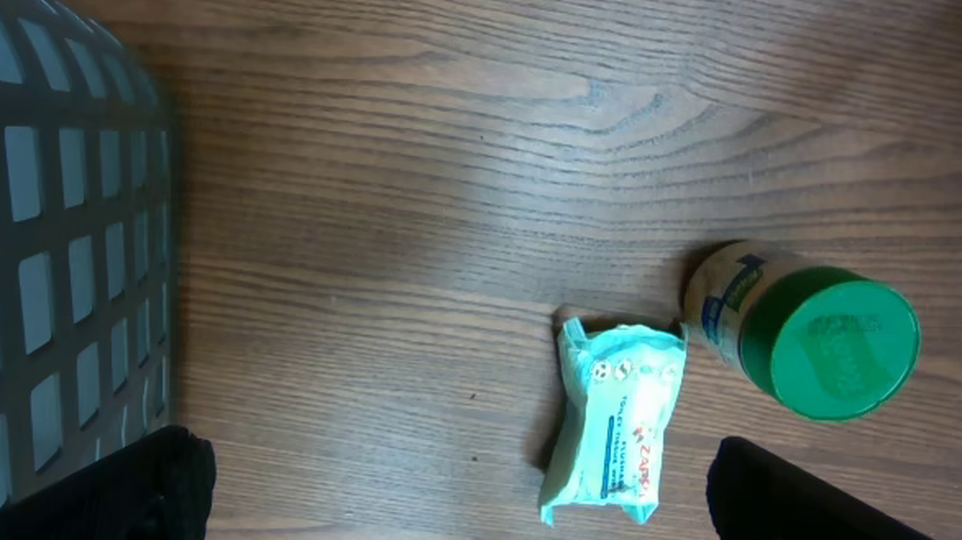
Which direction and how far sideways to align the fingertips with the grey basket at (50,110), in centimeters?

left: 11.0

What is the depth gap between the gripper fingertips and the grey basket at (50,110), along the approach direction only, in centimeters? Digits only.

7.8

